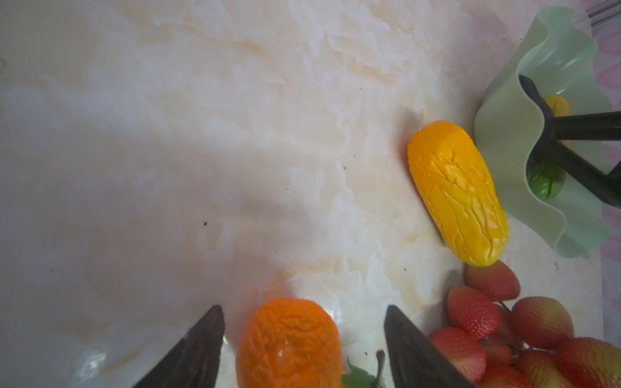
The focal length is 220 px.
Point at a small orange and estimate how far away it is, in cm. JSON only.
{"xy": [289, 354], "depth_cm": 9.5}
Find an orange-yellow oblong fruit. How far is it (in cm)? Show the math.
Location: (449, 171)
Opposite edges: (425, 126), (495, 261)
Size in the image = √((495 - 425)² + (261 - 126)²) = 152 px
Actual size ≈ 11.7 cm
Depth = focal length × actual size / size in the image = 220 × 11.7 / 152 = 16.9 cm
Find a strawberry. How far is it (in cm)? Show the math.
Location: (473, 313)
Opposite edges: (460, 328), (483, 293)
Size in the image = √((483 - 460)² + (328 - 293)²) = 42 px
Actual size ≈ 3.5 cm
Depth = focal length × actual size / size in the image = 220 × 3.5 / 42 = 18.3 cm
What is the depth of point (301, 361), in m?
0.095
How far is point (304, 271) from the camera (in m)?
0.141
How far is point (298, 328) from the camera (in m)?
0.100
